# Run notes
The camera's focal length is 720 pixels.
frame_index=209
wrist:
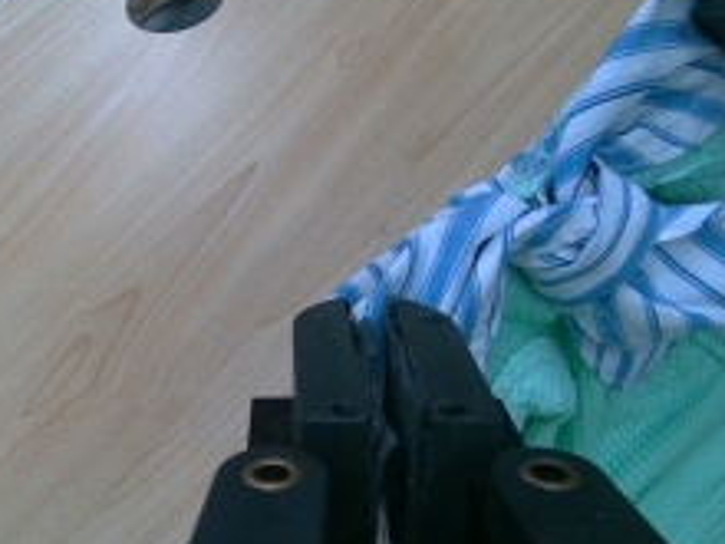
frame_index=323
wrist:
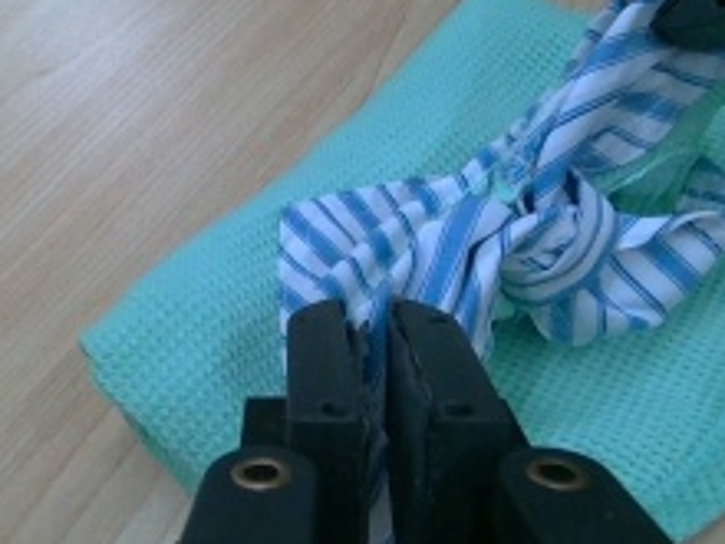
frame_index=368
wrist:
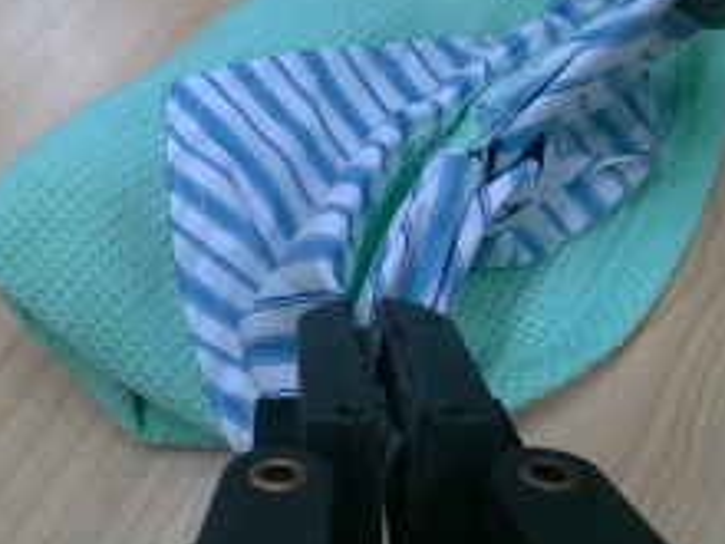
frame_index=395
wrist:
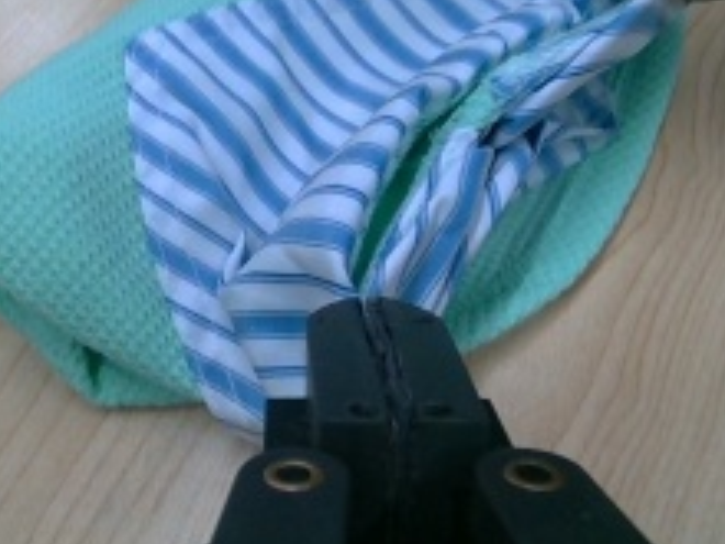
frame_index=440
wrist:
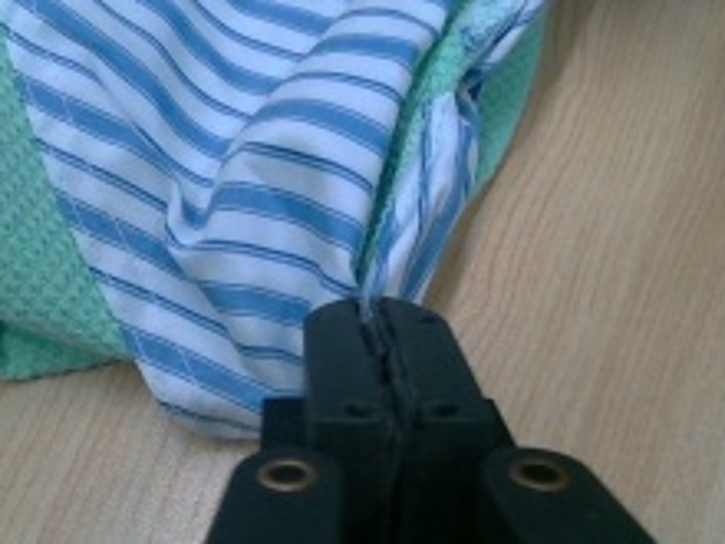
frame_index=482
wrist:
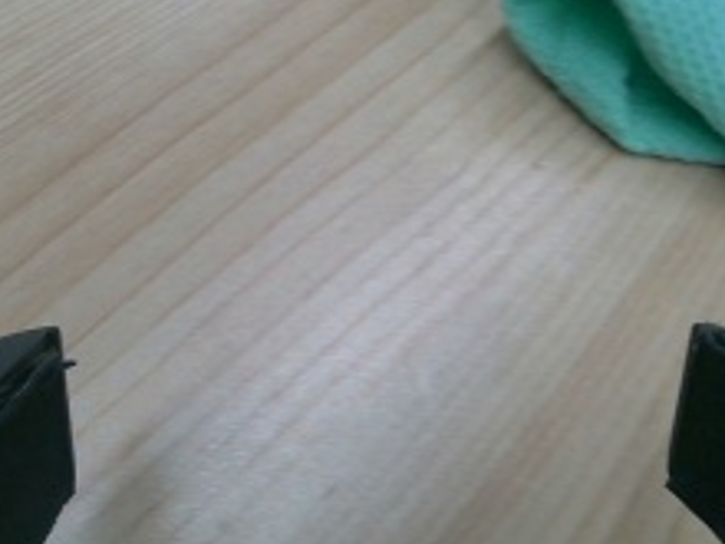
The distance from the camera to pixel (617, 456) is 13.0 cm.
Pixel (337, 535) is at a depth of 11.8 cm.
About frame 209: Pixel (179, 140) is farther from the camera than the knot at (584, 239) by 19.4 cm.
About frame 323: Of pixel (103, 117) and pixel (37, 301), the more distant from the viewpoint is pixel (103, 117).
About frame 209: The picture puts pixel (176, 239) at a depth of 27.6 cm.
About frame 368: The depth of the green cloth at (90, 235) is 14.1 cm.
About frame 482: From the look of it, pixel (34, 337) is 8.3 cm from the camera.
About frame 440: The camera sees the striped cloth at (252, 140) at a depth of 10.9 cm.
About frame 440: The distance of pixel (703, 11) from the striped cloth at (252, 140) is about 11.7 cm.
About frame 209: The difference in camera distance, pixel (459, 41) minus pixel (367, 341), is 22.9 cm.
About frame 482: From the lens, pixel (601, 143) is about 16.0 cm away.
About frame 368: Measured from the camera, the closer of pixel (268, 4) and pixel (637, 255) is pixel (637, 255).
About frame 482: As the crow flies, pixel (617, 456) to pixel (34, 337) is 10.0 cm.
